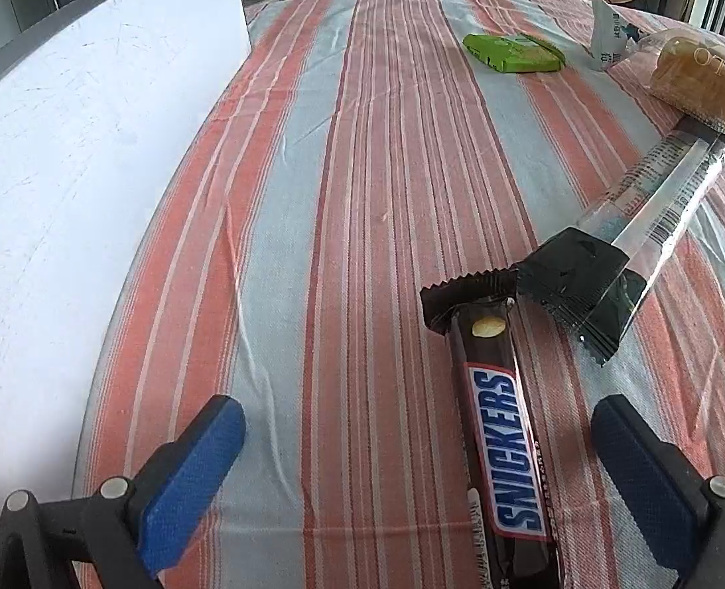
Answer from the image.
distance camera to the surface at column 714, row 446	8.9 cm.
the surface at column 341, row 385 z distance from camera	12.1 cm.
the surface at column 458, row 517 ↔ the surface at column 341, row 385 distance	5.1 cm.
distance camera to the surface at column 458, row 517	9.6 cm.
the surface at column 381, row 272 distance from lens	14.2 cm.
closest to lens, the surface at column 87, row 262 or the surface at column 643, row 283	The surface at column 643, row 283.
